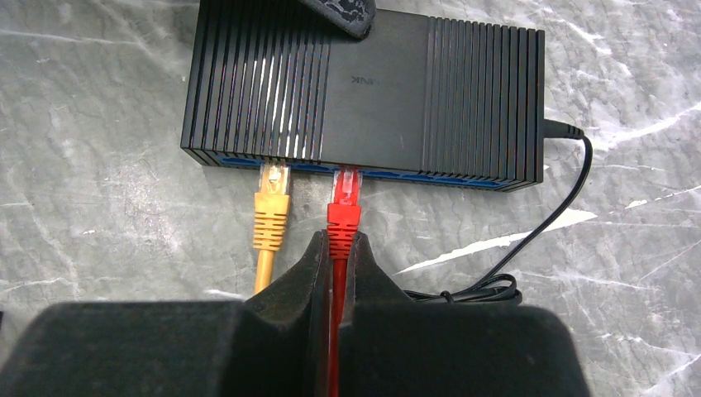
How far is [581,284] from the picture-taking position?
0.169 m

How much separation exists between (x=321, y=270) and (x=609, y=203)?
153 mm

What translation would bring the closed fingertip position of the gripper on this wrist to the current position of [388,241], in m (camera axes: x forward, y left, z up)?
(0.011, -0.020, -0.001)

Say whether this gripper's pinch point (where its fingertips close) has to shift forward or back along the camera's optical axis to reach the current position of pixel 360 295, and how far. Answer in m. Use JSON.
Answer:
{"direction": "back", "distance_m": 0.066}

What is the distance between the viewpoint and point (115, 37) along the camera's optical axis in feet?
0.511

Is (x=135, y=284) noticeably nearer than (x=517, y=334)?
No

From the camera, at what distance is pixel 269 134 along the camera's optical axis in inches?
5.26

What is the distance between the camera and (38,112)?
149mm

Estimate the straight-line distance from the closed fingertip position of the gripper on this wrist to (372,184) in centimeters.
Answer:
3.0

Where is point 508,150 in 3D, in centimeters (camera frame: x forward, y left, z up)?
(14.2, -6.0, 1.8)

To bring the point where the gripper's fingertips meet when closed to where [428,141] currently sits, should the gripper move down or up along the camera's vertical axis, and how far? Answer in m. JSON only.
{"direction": "up", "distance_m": 0.040}

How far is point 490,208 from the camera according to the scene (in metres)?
0.167

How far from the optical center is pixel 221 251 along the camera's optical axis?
0.497ft

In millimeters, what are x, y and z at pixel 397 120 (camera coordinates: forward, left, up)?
(139, -15, 30)

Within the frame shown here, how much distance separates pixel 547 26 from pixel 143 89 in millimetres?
196

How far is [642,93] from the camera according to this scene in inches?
7.21

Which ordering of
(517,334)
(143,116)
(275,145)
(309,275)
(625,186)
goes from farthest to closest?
1. (625,186)
2. (143,116)
3. (275,145)
4. (309,275)
5. (517,334)

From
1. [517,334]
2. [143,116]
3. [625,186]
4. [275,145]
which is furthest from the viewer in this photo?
[625,186]

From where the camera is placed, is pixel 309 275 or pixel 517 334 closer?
pixel 517 334

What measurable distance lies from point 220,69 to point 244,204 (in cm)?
5.5

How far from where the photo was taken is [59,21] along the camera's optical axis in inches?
6.05

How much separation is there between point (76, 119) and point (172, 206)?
55 mm

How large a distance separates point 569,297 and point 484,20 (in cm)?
14.0

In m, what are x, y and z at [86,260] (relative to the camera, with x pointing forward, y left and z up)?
(0.145, 0.111, -0.026)

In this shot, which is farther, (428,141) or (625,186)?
(625,186)

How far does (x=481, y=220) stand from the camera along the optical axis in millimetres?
166

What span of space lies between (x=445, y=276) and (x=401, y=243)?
2.5 cm
